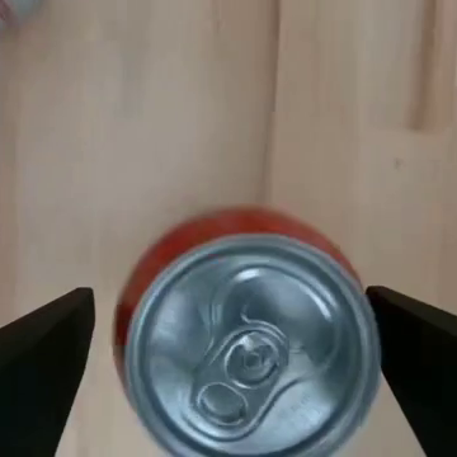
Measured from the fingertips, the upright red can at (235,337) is 0.022 m away.
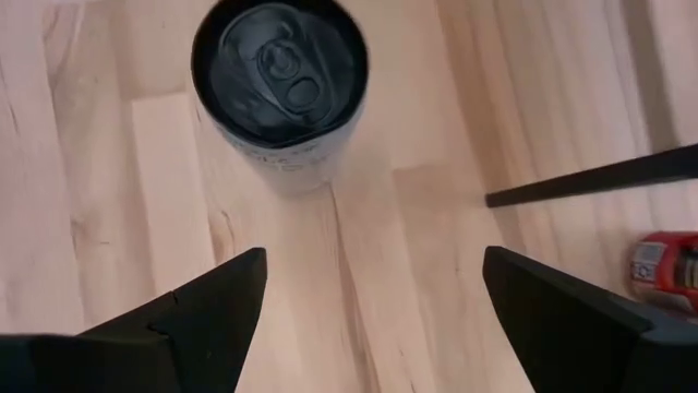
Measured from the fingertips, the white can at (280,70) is 0.066 m away.
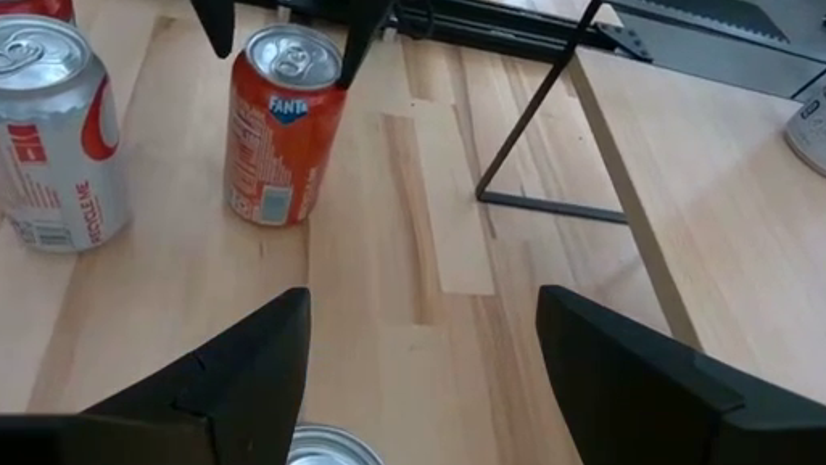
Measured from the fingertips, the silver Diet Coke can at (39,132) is 0.211 m away.
